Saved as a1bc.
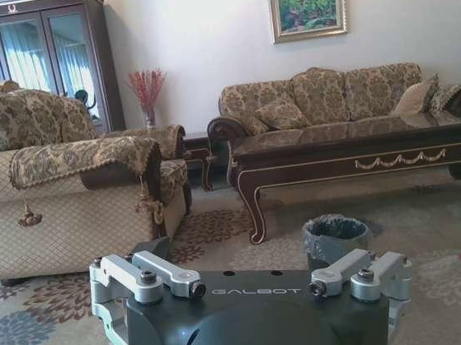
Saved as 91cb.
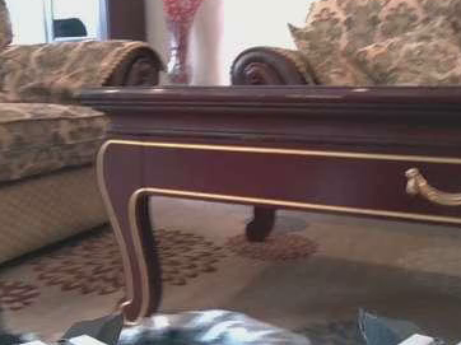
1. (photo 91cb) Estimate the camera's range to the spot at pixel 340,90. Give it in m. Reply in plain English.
The depth at the spot at pixel 340,90 is 0.78 meters.
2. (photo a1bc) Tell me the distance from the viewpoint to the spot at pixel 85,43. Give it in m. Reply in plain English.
The spot at pixel 85,43 sits 3.17 meters from the camera.
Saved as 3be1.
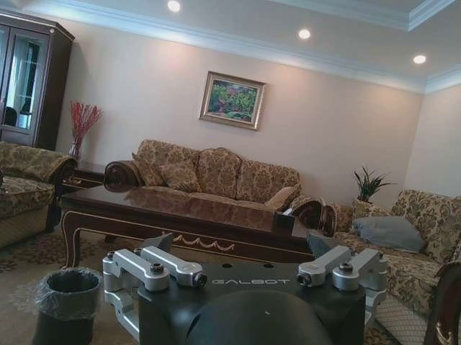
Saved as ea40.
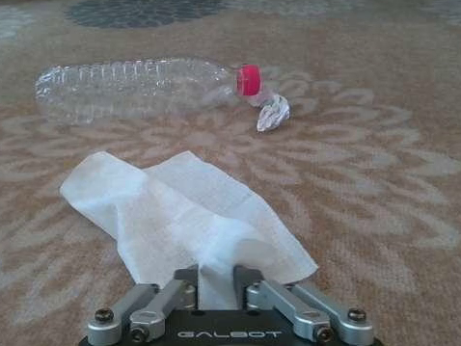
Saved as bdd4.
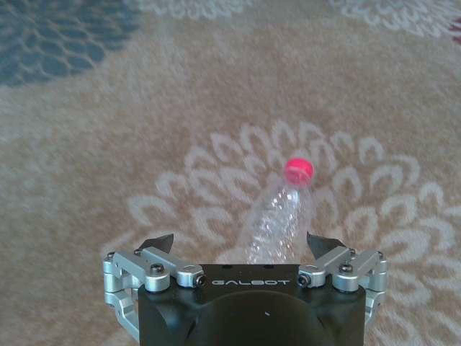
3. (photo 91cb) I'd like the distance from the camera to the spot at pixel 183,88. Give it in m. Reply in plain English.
Measured from the camera, the spot at pixel 183,88 is 0.90 meters away.
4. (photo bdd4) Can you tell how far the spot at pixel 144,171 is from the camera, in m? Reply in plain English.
Relative to the camera, the spot at pixel 144,171 sits at a depth of 0.34 meters.
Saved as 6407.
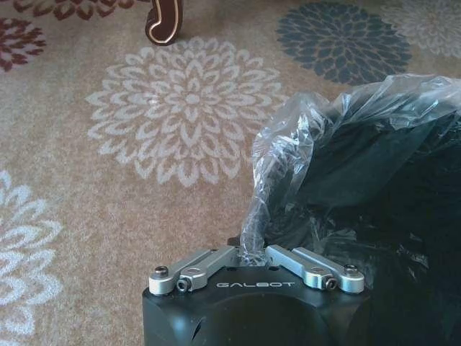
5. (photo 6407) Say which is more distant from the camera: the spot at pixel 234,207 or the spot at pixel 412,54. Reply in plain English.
Of the spot at pixel 234,207 and the spot at pixel 412,54, the camera is farther from the spot at pixel 412,54.
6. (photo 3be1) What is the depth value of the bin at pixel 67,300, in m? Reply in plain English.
In camera coordinates, the bin at pixel 67,300 has a depth of 1.07 meters.
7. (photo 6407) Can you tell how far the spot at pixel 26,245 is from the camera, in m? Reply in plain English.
The image puts the spot at pixel 26,245 at a depth of 0.46 meters.
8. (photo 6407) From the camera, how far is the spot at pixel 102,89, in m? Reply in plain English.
From where the picture was taken, the spot at pixel 102,89 is about 0.63 meters away.
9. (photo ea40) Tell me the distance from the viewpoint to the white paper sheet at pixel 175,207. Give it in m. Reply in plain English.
Judging by eye, the white paper sheet at pixel 175,207 is 0.27 meters from the camera.
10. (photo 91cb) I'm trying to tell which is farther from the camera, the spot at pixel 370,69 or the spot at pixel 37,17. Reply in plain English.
Checking the spot at pixel 370,69 against the spot at pixel 37,17, the farther from the camera turns out to be the spot at pixel 37,17.
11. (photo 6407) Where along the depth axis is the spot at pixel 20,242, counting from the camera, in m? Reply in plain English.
From the lens, the spot at pixel 20,242 is about 0.46 meters away.
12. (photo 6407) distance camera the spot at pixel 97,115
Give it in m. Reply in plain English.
The distance from the camera to the spot at pixel 97,115 is 0.60 meters.
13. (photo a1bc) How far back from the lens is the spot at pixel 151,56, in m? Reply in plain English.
The camera is separated from the spot at pixel 151,56 by 3.55 meters.
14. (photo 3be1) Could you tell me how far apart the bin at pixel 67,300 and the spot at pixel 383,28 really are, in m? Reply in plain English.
The real-world distance between the bin at pixel 67,300 and the spot at pixel 383,28 is approximately 3.54 meters.
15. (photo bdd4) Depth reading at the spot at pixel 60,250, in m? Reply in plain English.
The distance between the camera and the spot at pixel 60,250 comes out to 0.28 meters.
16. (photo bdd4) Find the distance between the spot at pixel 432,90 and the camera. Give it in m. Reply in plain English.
The depth of the spot at pixel 432,90 is 0.48 meters.
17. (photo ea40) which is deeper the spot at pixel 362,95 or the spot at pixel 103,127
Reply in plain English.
In terms of distance to the camera, between the spot at pixel 362,95 and the spot at pixel 103,127 the larger belongs to the spot at pixel 362,95.
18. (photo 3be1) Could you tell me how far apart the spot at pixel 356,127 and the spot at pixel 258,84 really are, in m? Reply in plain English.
The Euclidean distance from the spot at pixel 356,127 to the spot at pixel 258,84 measures 1.44 meters.
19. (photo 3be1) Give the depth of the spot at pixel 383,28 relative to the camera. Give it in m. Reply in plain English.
Along the camera's viewing axis, the spot at pixel 383,28 is 2.92 meters out.
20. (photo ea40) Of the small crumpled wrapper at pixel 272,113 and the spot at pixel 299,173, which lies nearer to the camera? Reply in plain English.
Checking the small crumpled wrapper at pixel 272,113 against the spot at pixel 299,173, the one with less depth is the spot at pixel 299,173.
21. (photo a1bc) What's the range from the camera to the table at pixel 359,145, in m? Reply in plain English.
Relative to the camera, the table at pixel 359,145 sits at a depth of 1.63 meters.
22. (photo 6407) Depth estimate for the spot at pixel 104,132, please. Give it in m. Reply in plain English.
The image puts the spot at pixel 104,132 at a depth of 0.58 meters.
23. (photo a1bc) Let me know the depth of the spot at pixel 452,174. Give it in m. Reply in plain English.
The spot at pixel 452,174 sits 2.38 meters from the camera.
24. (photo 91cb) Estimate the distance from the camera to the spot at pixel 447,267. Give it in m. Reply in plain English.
The image puts the spot at pixel 447,267 at a depth of 1.42 meters.
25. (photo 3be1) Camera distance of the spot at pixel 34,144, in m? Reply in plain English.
Seen from the camera, the spot at pixel 34,144 lies at a depth of 3.25 meters.
